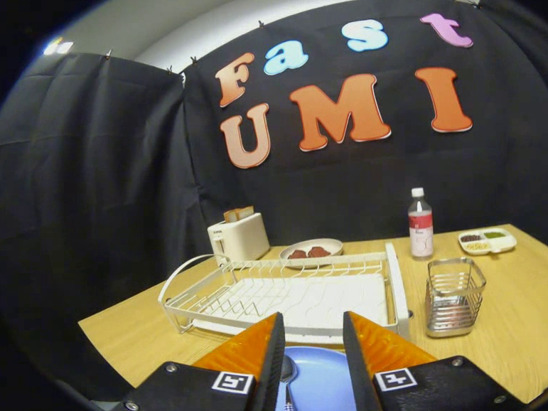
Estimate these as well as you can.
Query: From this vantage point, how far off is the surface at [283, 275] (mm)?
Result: Estimated at 559 mm.
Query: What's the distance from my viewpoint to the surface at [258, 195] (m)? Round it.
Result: It's about 1.02 m away.
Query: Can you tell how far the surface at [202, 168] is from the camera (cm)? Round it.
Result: About 118 cm from the camera.
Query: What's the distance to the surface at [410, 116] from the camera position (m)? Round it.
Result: 0.64 m, roughly.
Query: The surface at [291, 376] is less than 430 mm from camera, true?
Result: Yes.
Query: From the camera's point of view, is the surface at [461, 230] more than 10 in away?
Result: Yes.
